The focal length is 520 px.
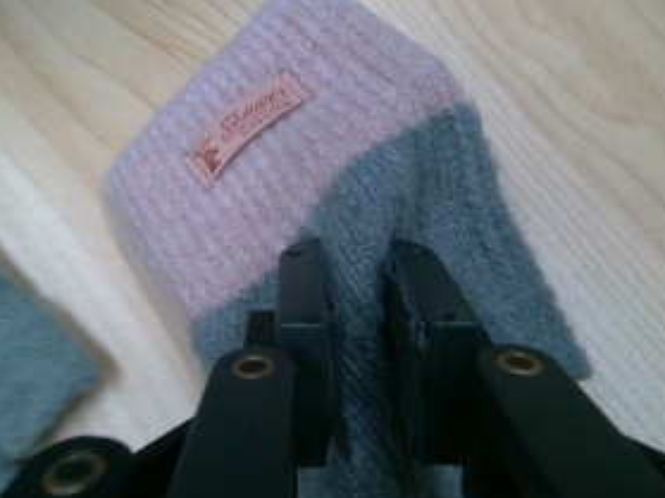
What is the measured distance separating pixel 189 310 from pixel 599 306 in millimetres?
105

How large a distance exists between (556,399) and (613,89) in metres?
0.125

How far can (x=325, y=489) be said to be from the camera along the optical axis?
0.307 ft

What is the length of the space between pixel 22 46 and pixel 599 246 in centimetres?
17.7

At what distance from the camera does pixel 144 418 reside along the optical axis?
12.8 centimetres

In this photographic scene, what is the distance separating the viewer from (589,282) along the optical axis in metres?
0.140

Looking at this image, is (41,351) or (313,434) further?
(41,351)

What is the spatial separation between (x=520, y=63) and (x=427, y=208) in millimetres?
69

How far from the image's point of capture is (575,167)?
0.484 ft

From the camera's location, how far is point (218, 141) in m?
0.123

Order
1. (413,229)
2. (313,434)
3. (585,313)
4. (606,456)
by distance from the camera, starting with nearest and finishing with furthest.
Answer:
(606,456) < (313,434) < (413,229) < (585,313)

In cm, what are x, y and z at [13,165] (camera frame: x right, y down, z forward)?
(-9.1, -2.4, 14.2)

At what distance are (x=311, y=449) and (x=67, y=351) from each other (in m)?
0.079

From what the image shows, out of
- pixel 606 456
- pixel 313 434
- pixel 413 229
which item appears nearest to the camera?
pixel 606 456

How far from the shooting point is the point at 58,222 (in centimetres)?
13.9

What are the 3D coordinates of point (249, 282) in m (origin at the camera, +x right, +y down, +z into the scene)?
(-0.018, 0.007, 0.110)

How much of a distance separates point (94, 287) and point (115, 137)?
4.4 cm

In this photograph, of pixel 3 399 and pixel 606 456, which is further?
pixel 3 399

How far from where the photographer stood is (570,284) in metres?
0.140

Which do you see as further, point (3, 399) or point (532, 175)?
point (532, 175)

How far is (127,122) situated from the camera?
0.480 ft

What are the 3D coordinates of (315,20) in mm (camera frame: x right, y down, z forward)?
(-4, -58, 131)

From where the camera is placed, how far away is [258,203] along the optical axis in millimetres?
115
